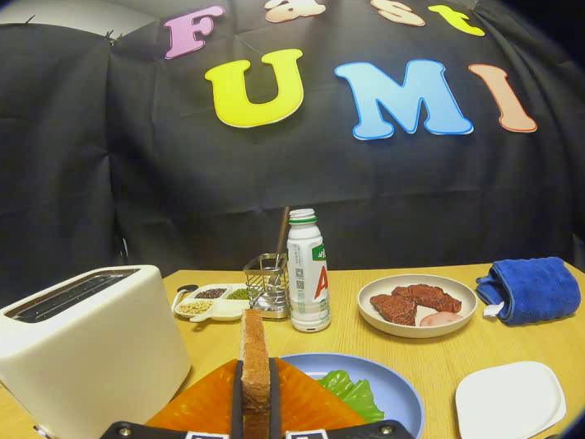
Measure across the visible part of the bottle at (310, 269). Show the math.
Real size ≈ 5.7 cm
Opposite edges: (287, 271), (326, 269)
Apparent size = √((326 − 287)² + (271 − 269)²) = 39 px
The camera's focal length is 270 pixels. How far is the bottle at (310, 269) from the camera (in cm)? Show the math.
Depth = focal length × real size ÷ apparent size = 270 × 5.7 ÷ 39 = 39.5 cm
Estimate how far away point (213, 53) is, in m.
0.65
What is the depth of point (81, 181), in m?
0.72
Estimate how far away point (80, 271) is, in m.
0.73
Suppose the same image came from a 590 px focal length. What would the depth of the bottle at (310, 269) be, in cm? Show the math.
Depth = focal length × real size ÷ apparent size = 590 × 5.7 ÷ 39 = 86.2 cm
